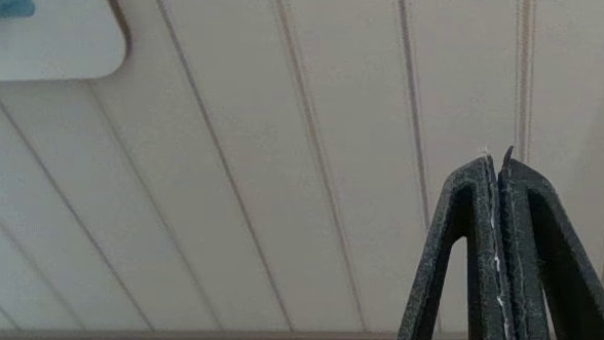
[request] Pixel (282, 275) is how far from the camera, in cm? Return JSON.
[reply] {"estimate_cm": 91.1}
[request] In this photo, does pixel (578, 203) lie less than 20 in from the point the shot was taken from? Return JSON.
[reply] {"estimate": false}
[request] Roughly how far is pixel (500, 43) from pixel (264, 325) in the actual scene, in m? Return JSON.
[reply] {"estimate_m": 0.579}
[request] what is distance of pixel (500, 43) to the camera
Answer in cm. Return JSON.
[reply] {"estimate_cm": 60.6}
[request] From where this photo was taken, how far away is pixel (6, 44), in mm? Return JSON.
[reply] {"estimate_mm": 698}
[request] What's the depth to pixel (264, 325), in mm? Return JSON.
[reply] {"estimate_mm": 1003}
